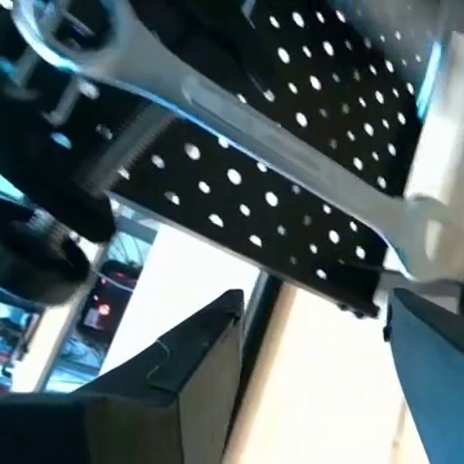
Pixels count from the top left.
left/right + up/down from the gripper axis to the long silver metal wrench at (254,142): left 0.7 inches, up 1.6 inches
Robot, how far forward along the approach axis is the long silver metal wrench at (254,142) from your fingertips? about 0.6 inches
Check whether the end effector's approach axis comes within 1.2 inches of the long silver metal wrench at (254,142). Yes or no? no
